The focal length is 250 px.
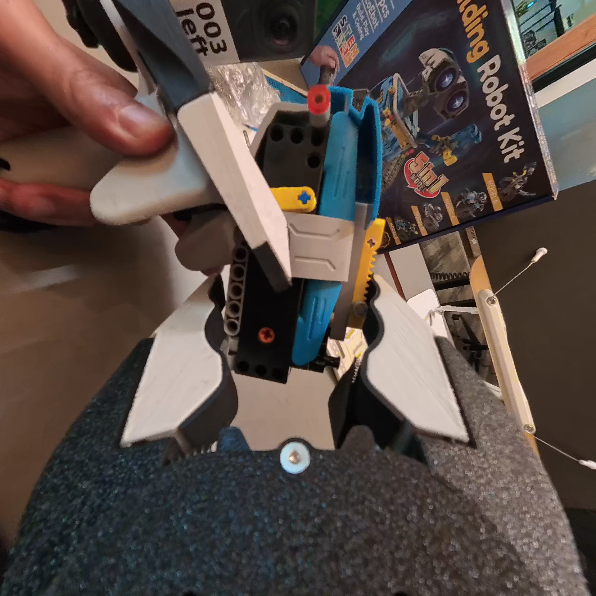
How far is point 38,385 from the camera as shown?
0.15 m

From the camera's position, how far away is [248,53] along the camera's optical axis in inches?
6.01

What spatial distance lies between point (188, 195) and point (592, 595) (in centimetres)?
203.7

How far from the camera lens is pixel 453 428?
0.198 feet

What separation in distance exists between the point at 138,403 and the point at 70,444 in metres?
0.01

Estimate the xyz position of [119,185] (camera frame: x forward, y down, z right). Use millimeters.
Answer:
(89, -40, -63)

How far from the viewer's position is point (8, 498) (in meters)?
0.13

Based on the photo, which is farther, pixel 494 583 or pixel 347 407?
pixel 347 407

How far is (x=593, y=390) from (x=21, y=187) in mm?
594

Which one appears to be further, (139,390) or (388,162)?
(388,162)

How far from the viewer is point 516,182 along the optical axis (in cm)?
28.3

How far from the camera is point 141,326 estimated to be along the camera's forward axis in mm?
186

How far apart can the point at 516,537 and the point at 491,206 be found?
1.196 ft

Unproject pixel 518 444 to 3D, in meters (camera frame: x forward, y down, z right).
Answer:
(0.057, 0.033, 0.051)

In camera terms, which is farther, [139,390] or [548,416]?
[548,416]

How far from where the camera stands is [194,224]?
15.0cm

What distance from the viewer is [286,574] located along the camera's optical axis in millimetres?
38

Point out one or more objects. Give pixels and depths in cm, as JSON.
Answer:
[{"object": "yellow toothed rack", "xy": [367, 258], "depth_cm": 12.0}]
